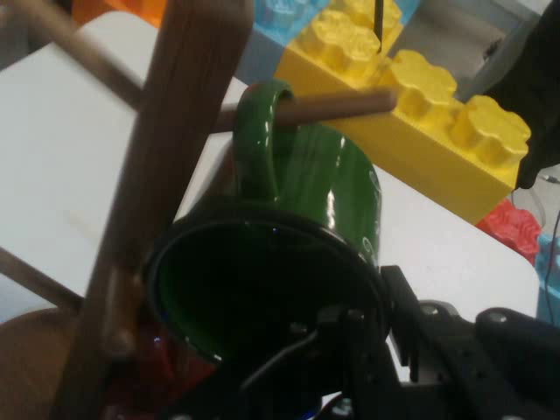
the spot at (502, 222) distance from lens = 108.4 cm
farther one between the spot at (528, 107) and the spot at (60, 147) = the spot at (528, 107)
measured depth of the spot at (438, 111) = 96.4 cm
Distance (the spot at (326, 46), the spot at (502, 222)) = 50.5 cm
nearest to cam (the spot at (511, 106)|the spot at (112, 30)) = the spot at (112, 30)
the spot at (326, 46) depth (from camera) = 95.3 cm
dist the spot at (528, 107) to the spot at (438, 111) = 21.3 cm
